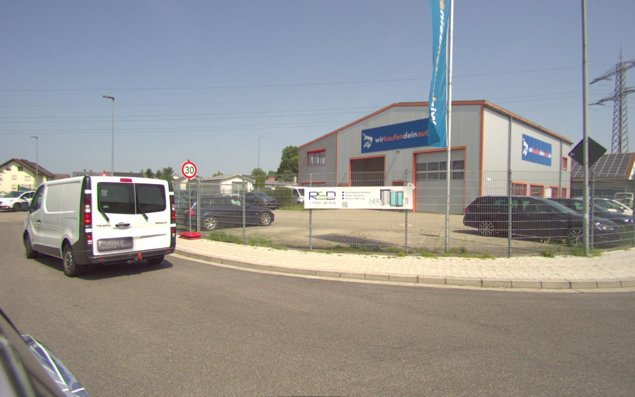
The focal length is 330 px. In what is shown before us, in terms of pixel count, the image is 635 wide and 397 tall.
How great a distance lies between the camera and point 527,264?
7105 mm

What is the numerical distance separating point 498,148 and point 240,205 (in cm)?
2093

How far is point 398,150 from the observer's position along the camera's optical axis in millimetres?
27001

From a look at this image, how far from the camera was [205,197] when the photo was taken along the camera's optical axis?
457 inches

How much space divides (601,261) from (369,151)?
22.4 meters

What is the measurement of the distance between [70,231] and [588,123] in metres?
11.8

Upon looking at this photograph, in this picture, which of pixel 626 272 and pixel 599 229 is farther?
pixel 599 229

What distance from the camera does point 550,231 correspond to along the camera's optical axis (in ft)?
26.8

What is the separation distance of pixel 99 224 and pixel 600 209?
11540 millimetres

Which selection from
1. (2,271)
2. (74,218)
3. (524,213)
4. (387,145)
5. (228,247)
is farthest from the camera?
(387,145)

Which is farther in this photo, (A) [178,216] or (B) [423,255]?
(B) [423,255]

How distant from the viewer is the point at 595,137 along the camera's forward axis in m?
8.01

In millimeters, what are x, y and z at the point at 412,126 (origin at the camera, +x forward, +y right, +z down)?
(25962, 7860, -5381)

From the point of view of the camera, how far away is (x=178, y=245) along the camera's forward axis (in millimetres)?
6901

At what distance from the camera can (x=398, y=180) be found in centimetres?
2693

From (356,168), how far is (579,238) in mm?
25269

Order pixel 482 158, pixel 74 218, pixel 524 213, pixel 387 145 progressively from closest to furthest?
1. pixel 74 218
2. pixel 524 213
3. pixel 482 158
4. pixel 387 145

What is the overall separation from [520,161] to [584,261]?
72.7 feet

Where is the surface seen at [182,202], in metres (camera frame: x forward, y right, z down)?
(7.02, -2.76, 0.10)

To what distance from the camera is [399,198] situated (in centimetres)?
814

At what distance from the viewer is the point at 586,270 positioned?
6703 mm

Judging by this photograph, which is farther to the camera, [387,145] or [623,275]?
[387,145]

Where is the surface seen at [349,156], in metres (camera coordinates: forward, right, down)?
(31.13, 3.49, -3.70)
